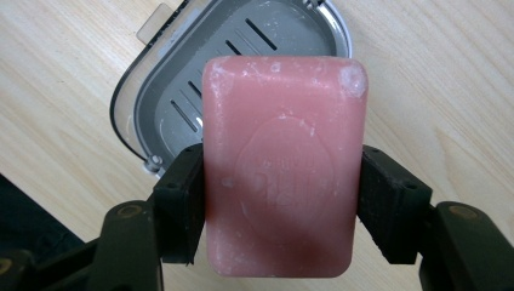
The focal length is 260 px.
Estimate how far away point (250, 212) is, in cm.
8.5
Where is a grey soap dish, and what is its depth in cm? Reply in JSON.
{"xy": [212, 28], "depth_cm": 14.9}
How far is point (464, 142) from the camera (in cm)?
17.8
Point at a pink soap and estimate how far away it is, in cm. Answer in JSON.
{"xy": [284, 102], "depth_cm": 7.8}
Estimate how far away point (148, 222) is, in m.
0.064
